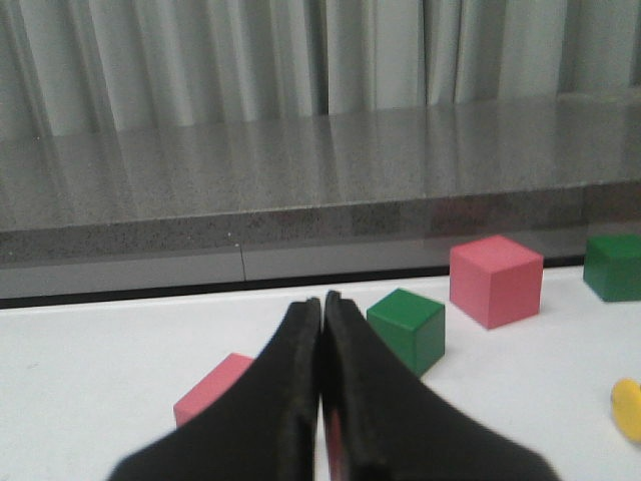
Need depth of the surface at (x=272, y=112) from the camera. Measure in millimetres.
Around 1160 mm.
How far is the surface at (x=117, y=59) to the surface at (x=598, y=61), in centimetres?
About 108.2 cm.
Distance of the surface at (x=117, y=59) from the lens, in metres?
Estimated at 1.092 m.
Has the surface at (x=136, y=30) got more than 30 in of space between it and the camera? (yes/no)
Yes
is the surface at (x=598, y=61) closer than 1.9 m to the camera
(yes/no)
Yes
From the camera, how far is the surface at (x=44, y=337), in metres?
The camera is 0.511 m from the surface at (x=44, y=337).
